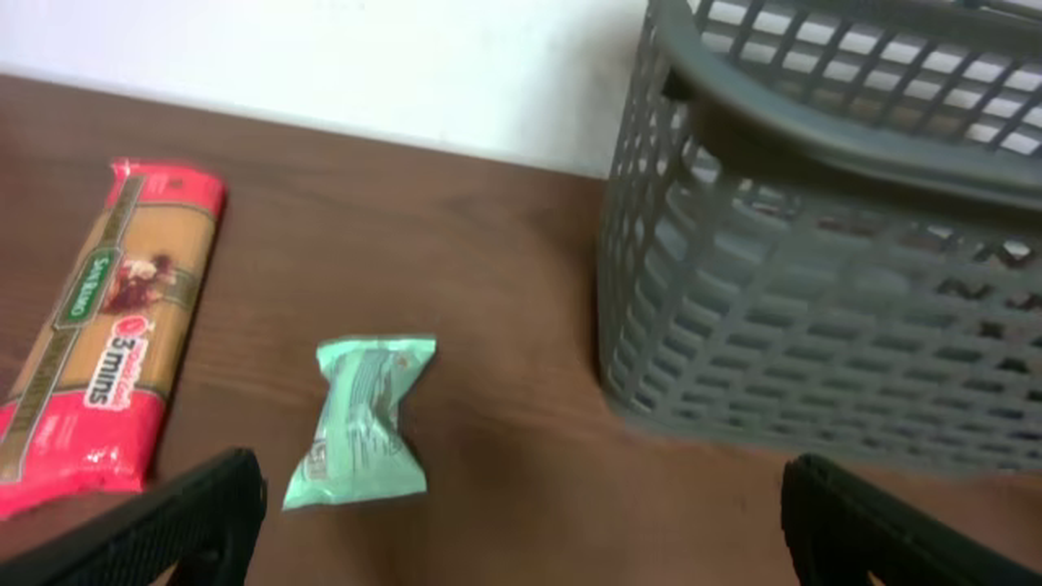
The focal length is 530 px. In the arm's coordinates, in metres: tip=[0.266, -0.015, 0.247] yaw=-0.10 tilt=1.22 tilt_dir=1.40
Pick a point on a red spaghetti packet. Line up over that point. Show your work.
Red spaghetti packet: pixel (85, 401)
Spot straight below the gripper: below the picture
Error right in the picture ≈ -0.224 m
Error up in the picture ≈ 0.126 m
Picture right, in the arm's axes = (cos(yaw), sin(yaw)) = (cos(-0.10), sin(-0.10)) = (0.995, -0.100)
Picture up, in the arm's axes = (-sin(yaw), cos(yaw)) = (0.100, 0.995)
Move = error right × picture right + error up × picture up = -0.224 × (0.995, -0.100) + 0.126 × (0.100, 0.995) = (-0.210, 0.148) m
New position = tip + move = (0.266, -0.015) + (-0.210, 0.148) = (0.056, 0.133) m
Distance to move = √((-0.210)² + 0.148²) = 0.257 m
Already lined up (within 0.02 m)? 0.257 ≥ 0.02, so no
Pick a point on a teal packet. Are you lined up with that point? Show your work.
Teal packet: pixel (360, 466)
Spot straight below the gripper: below the picture
Error right in the picture ≈ -0.056 m
Error up in the picture ≈ 0.098 m
Picture right, in the arm's axes = (cos(yaw), sin(yaw)) = (cos(-0.10), sin(-0.10)) = (0.995, -0.100)
Picture up, in the arm's axes = (-sin(yaw), cos(yaw)) = (0.100, 0.995)
Move = error right × picture right + error up × picture up = -0.056 × (0.995, -0.100) + 0.098 × (0.100, 0.995) = (-0.046, 0.103) m
New position = tip + move = (0.266, -0.015) + (-0.046, 0.103) = (0.220, 0.088) m
Distance to move = √((-0.046)² + 0.103²) = 0.113 m
Lined up (within 0.02 m)? 0.113 ≥ 0.02, so no
